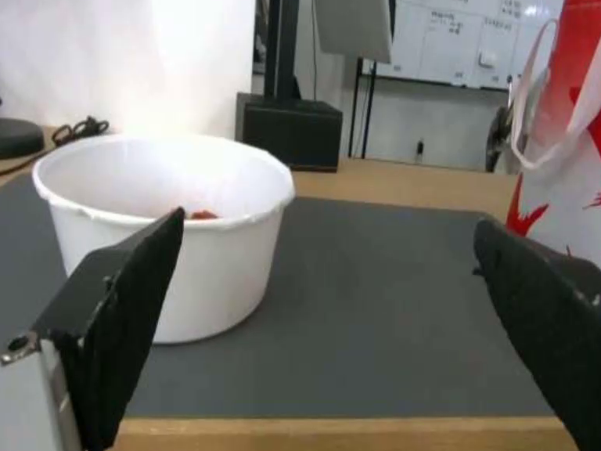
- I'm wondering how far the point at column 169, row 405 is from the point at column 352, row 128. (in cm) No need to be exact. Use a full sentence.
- A straight line from the point at column 352, row 128 to the point at column 169, row 405 would be 282 cm long.
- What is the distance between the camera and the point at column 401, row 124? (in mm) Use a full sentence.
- In camera coordinates, the point at column 401, row 124 has a depth of 3270 mm.
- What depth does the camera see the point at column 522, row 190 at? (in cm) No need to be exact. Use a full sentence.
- Measured from the camera, the point at column 522, row 190 is 56 cm away.
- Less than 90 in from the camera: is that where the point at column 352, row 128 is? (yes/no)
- No
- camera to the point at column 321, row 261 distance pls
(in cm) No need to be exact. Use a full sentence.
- In camera coordinates, the point at column 321, row 261 has a depth of 48 cm.
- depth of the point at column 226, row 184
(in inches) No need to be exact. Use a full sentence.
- Seen from the camera, the point at column 226, row 184 lies at a depth of 18 in.
